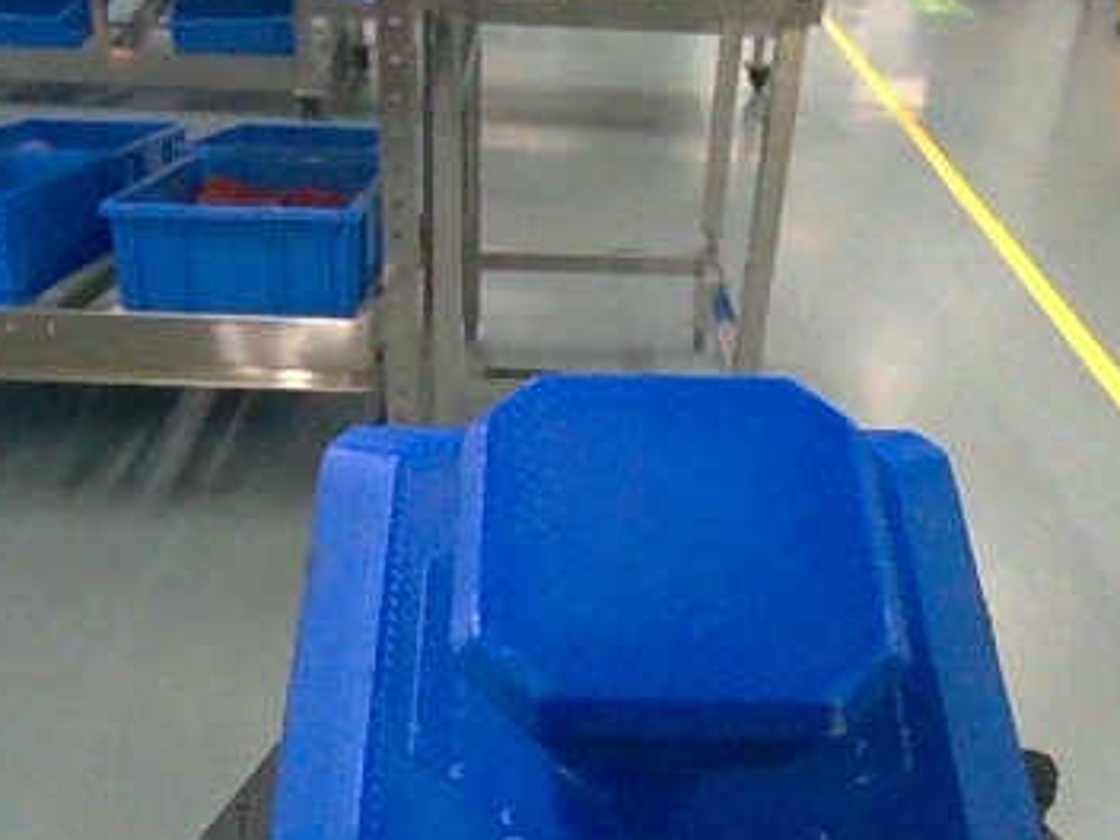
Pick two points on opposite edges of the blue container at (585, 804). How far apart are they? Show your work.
Real size ≈ 4.1 cm
Endpoints: (278, 804), (1032, 804)
Size in the image = 1032 − 278 = 754 px
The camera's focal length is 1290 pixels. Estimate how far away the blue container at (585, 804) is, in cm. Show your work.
Distance = focal length × real size ÷ size in the image = 1290 × 4.1 ÷ 754 = 7.0 cm
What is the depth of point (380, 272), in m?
1.927
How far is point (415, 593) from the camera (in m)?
0.077
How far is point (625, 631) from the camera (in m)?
0.061
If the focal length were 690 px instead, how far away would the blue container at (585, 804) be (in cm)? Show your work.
Distance = focal length × real size ÷ size in the image = 690 × 4.1 ÷ 754 = 3.8 cm
